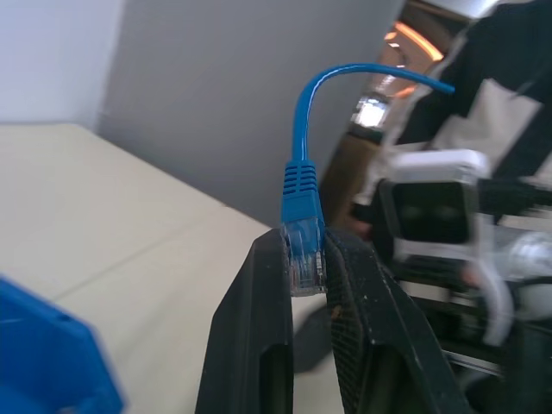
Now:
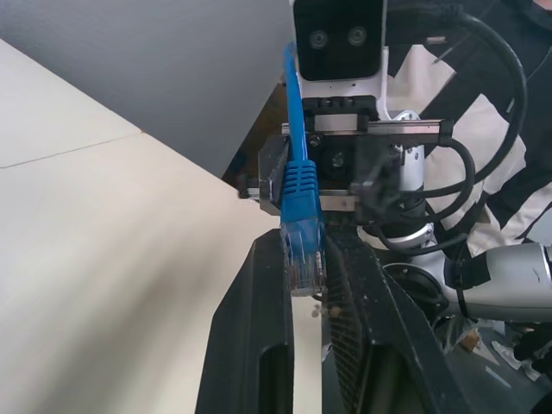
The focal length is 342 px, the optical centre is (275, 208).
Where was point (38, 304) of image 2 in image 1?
[143, 401]
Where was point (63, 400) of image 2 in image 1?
out of view
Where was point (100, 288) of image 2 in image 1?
[194, 378]
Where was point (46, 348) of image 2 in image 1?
out of view
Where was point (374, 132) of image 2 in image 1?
moved
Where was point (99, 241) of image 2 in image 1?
[189, 327]
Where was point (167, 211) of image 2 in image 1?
hidden
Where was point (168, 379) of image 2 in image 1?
out of view
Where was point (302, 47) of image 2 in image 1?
moved
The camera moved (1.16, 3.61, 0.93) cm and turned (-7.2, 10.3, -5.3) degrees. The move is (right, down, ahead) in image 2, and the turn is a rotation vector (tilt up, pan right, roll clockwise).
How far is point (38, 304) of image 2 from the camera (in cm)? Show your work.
Match in image 1: (143, 401)
Lens distortion: small
Corrected for the turn = (143, 401) rotated by (7.2, -10.3, 5.3) degrees = (61, 347)
Disparity in y = 347 − 304 = 43 px
Pixels from centre = 347 − 208 = 139 px
Depth = (focal length × move down − pixels from centre × move ahead) / disparity = (342 × 3.61 − 139 × 0.93) / 43 = (1234.62 − 129.27) / 43 = 1105.35 / 43 = 25.7 cm
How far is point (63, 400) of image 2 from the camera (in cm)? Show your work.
Match in image 1: out of view, so can't triangulate
Depth by eye ≈ 20.7 cm
